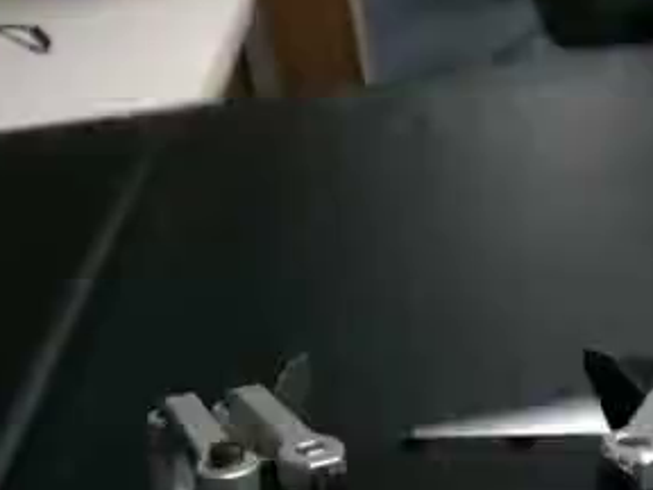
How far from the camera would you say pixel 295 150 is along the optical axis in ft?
1.876

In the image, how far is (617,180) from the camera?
46.6 cm

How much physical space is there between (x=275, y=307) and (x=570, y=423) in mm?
176

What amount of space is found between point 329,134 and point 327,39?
613 mm

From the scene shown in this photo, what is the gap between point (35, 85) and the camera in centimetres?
79.3

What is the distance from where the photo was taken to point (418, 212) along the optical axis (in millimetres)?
481

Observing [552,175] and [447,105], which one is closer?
[552,175]

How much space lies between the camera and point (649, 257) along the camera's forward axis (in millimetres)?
403

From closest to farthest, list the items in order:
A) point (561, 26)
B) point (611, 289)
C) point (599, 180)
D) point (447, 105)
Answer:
point (611, 289) < point (599, 180) < point (447, 105) < point (561, 26)

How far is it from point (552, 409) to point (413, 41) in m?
2.679

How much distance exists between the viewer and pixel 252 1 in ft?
3.202

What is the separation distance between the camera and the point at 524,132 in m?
0.533

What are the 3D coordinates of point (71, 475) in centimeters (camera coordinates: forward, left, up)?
(36.4, 11.4, -10.4)

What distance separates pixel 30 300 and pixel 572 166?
0.354m

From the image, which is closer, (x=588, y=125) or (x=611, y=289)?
(x=611, y=289)

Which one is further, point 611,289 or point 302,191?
point 302,191

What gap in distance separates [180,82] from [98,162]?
0.165 metres

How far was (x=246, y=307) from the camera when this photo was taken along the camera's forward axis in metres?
0.436

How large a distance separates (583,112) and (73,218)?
378 millimetres

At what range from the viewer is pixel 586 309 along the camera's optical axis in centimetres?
38.2

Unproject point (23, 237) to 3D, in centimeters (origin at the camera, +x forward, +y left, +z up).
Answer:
(53.9, 20.5, 0.7)

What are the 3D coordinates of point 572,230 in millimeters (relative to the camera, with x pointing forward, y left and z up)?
(436, -148, 9)

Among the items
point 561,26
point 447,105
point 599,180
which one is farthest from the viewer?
point 561,26
